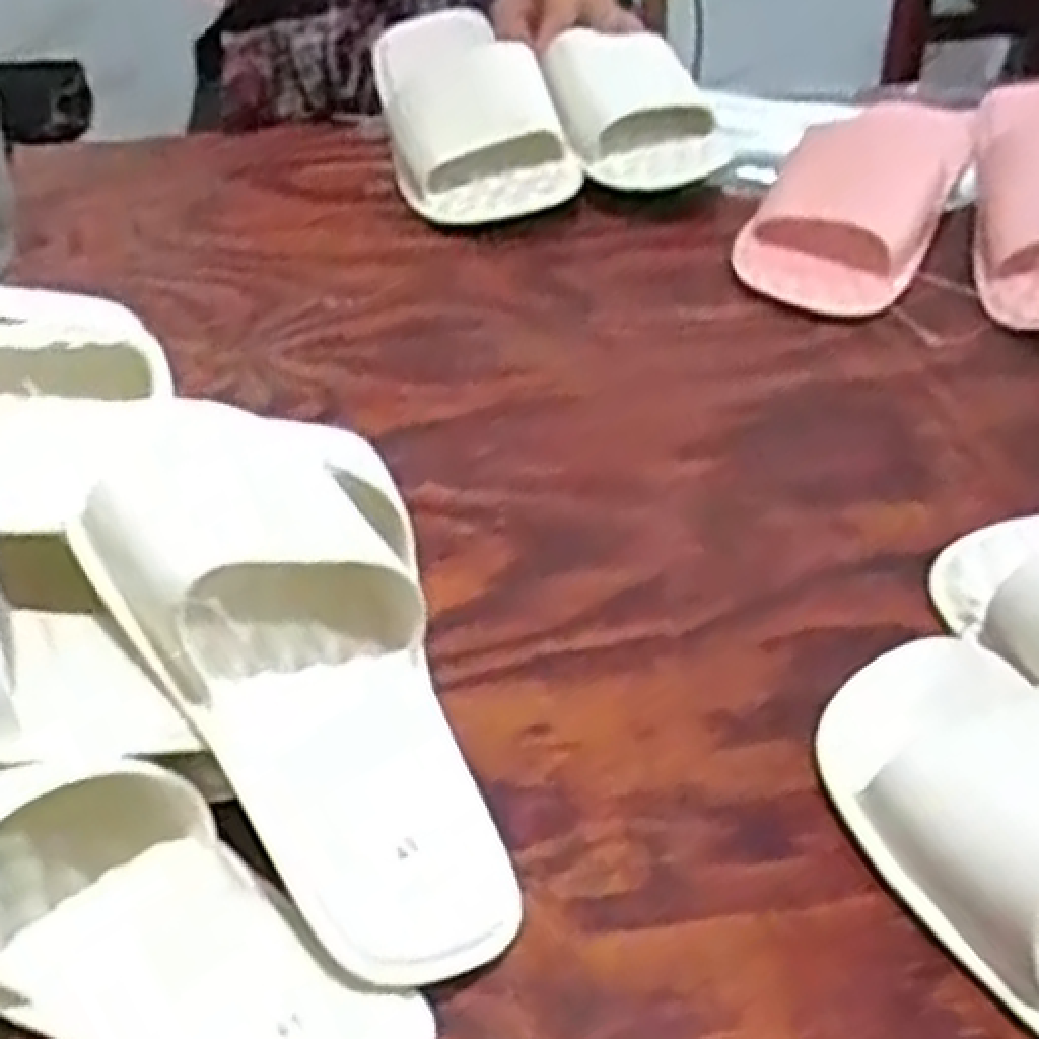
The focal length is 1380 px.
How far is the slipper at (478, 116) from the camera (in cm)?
84.4
